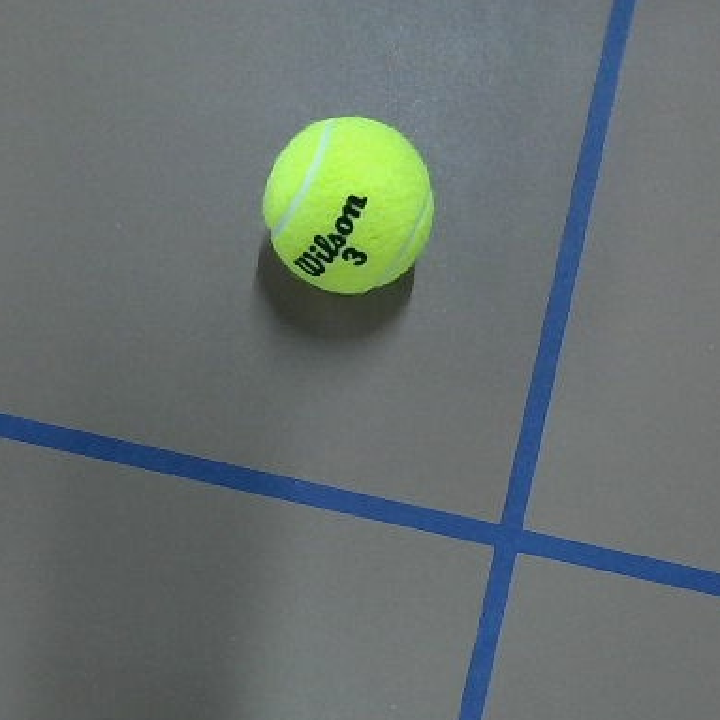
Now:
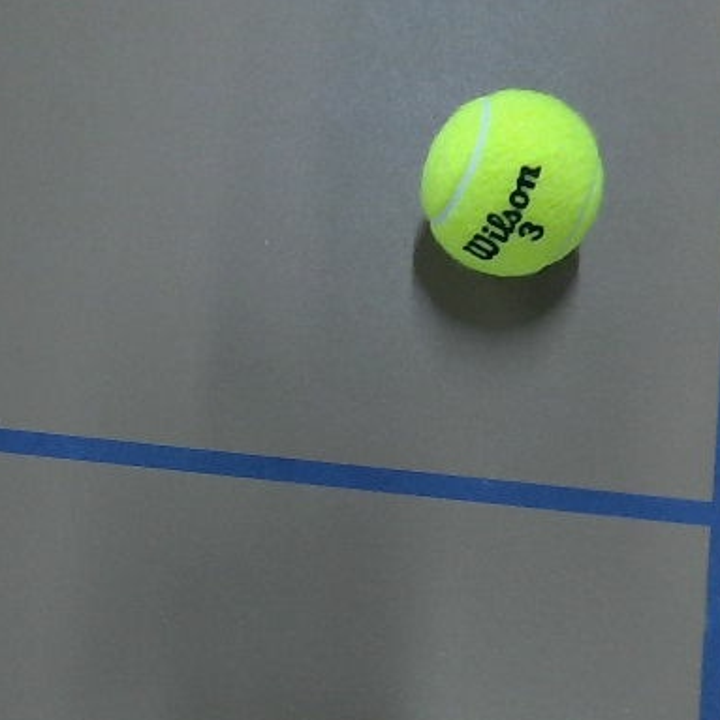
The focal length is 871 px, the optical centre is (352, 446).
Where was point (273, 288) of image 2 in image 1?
[119, 272]
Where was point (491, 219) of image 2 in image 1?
[318, 240]
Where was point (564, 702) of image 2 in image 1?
[344, 693]
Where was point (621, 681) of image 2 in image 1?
[397, 679]
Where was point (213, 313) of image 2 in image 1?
[57, 287]
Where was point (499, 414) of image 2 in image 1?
[319, 420]
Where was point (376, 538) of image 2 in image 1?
[189, 523]
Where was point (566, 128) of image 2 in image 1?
[398, 163]
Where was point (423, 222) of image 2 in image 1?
[266, 232]
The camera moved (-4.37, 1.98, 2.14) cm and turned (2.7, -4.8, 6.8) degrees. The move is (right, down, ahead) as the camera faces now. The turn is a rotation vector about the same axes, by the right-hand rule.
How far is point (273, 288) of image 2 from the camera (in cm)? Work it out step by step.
In image 1: (119, 272)
Lens distortion: small
Without the rotation = (119, 272) rotated by (-2.7, 4.8, -6.8) degrees = (181, 341)
Shift in x = 181 - 273 = -92 px
Pixels from centre = 181 - 352 = -171 px
Depth = (focal length × move right - pixels from centre × move ahead) / shift = (871 × (-4.37) - (-171) × 2.14) / (-92) = (-3806.27 - (-365.94)) / (-92) = -3440.33 / (-92) = 37.4 cm
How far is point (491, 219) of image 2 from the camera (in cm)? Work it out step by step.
In image 1: (318, 240)
Lens distortion: small
Without the rotation = (318, 240) rotated by (-2.7, 4.8, -6.8) degrees = (369, 284)
Shift in x = 369 - 491 = -122 px
Pixels from centre = 369 - 352 = 17 px
Depth = (focal length × move right - pixels from centre × move ahead) / shift = (871 × (-4.37) - 17 × 2.14) / (-122) = (-3806.27 - 36.38) / (-122) = -3842.65 / (-122) = 31.5 cm
